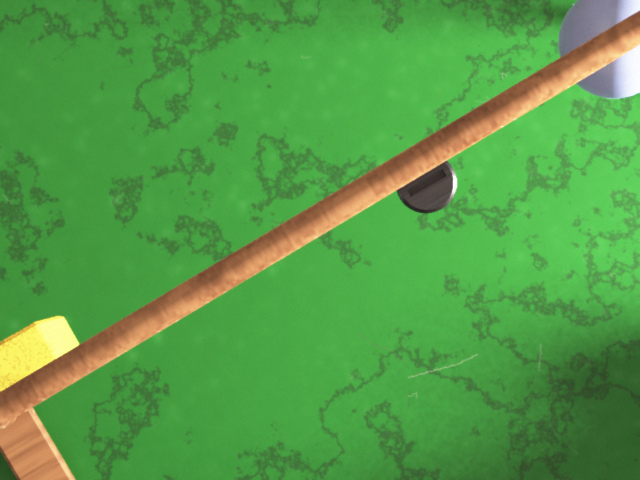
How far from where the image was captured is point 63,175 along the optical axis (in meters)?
1.52

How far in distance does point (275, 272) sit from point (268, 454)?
0.374 feet

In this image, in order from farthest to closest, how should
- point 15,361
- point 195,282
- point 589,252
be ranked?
point 589,252
point 15,361
point 195,282

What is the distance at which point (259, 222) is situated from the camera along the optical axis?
152.2cm

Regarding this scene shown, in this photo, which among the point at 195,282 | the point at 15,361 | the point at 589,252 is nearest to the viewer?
the point at 195,282

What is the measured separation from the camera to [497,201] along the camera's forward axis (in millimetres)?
1522

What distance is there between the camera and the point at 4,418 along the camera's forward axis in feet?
3.88

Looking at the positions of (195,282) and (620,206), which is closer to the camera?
(195,282)

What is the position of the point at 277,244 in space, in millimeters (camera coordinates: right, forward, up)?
(-21, 1180, -2)

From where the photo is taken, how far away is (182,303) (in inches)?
46.46

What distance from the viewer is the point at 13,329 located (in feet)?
4.99

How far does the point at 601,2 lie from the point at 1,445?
1.689 feet

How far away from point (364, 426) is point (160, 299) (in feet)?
1.20

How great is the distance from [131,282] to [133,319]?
34.2cm

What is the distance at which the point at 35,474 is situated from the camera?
1.51 m

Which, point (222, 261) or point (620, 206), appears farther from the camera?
point (620, 206)

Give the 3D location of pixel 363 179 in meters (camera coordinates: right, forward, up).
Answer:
(0.021, 1.183, 0.029)

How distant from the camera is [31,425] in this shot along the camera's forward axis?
1.51m

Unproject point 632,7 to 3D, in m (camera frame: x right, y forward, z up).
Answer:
(0.155, 1.205, 0.115)

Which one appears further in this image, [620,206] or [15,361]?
[620,206]

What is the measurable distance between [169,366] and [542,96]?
42.2 cm

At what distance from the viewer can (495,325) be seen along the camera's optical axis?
4.991 feet

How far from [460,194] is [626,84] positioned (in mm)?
321
